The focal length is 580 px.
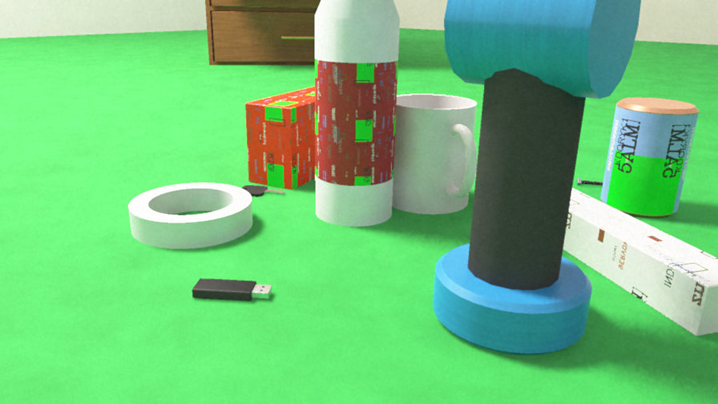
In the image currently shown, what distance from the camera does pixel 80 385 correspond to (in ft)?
1.035

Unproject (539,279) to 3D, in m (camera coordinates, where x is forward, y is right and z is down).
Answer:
(0.355, 0.111, 0.047)

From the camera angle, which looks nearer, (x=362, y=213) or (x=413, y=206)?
(x=362, y=213)

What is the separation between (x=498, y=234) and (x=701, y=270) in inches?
5.88

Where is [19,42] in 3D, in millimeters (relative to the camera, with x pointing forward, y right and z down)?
(2349, -1378, -646)

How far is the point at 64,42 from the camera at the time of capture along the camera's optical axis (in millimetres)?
2393

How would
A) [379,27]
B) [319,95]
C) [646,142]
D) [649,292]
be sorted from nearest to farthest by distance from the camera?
1. [649,292]
2. [379,27]
3. [319,95]
4. [646,142]

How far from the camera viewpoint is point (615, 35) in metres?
0.308

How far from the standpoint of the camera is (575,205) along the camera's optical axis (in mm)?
501

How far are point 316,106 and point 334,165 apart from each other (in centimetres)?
5.8

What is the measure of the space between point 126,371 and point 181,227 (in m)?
0.171

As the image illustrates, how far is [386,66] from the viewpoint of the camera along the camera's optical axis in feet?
1.652

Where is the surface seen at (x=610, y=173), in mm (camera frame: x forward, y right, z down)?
(594, 258, -29)

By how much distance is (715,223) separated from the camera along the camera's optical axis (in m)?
0.571

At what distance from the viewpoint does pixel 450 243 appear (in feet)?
1.674

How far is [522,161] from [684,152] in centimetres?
31.8

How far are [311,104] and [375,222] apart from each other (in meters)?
0.176

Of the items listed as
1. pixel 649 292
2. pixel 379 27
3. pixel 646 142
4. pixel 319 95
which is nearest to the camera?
pixel 649 292

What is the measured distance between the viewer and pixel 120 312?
389 millimetres

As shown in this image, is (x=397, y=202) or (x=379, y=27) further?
(x=397, y=202)

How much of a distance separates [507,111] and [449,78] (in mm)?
1294

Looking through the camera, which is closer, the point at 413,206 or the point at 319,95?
the point at 319,95

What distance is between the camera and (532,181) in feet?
1.092
